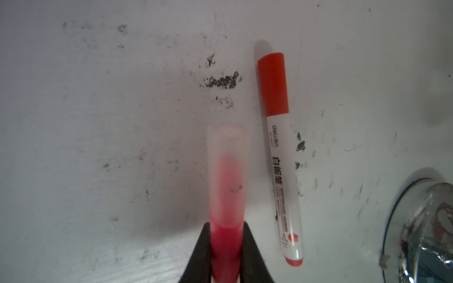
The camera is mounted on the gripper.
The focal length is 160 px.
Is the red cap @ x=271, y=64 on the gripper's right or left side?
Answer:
right
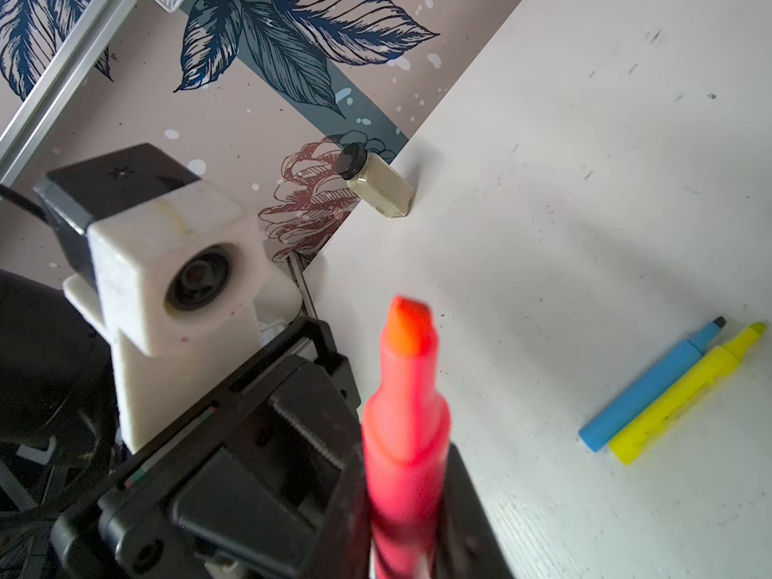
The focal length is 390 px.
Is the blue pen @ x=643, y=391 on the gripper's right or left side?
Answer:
right
